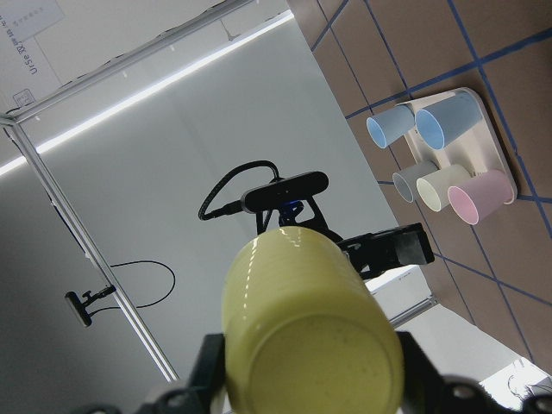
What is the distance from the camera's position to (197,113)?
237.5 cm

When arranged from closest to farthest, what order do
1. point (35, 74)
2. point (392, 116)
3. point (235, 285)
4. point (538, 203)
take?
point (235, 285) → point (538, 203) → point (392, 116) → point (35, 74)

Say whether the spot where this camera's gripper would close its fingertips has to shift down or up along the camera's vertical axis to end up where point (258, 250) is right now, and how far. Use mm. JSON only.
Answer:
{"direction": "up", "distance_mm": 38}

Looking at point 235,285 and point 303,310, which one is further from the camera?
point 235,285

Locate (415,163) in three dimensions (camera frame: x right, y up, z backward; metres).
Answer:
(0.344, 0.109, -1.005)

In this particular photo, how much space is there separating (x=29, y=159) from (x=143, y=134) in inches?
46.67

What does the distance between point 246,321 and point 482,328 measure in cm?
122.1

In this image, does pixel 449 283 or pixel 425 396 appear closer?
pixel 425 396

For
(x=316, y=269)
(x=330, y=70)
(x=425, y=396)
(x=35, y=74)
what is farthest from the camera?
(x=35, y=74)

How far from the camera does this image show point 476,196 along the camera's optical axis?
66.3cm

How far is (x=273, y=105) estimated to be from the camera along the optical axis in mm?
2426

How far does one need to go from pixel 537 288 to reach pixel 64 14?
99.79 inches

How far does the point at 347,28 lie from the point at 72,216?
3.138ft

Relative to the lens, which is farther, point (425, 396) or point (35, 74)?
point (35, 74)

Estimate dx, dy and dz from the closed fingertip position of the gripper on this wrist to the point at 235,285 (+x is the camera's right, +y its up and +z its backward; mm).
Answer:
(-29, 26, -5)

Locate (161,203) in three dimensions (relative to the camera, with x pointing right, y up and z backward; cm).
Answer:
(-69.7, 2.4, -240.9)

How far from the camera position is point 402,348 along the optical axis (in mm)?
137

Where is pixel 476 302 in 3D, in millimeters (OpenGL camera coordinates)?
(542, -260, -1093)

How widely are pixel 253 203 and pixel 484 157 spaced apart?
19.77 inches

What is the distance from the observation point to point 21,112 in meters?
1.187

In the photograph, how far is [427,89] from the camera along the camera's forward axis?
0.773m

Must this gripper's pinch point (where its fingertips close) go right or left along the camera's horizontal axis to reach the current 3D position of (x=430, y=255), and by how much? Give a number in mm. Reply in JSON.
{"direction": "right", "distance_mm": 94}

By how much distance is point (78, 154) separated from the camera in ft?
7.603

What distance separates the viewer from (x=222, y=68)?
7.743 ft

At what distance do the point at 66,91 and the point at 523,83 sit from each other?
1.188m

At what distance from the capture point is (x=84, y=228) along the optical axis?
1249 millimetres

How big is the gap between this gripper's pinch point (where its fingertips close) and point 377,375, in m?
0.043
